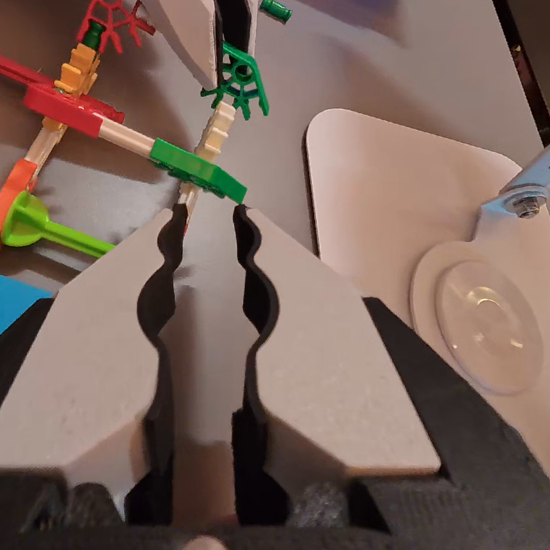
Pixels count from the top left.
Is the camera more than 40 mm away from the spot at (x=105, y=504)? (Y/N)
Y
Tell me: the spot at (x=206, y=345) or the spot at (x=475, y=186), which is nearer the camera?
spot at (x=206, y=345)
Where along the depth axis is the spot at (x=179, y=15), counting from the camera in mm? Just the number.
140
Which is at a greater distance from the camera, the spot at (x=367, y=145) or the spot at (x=105, y=519)?
spot at (x=367, y=145)
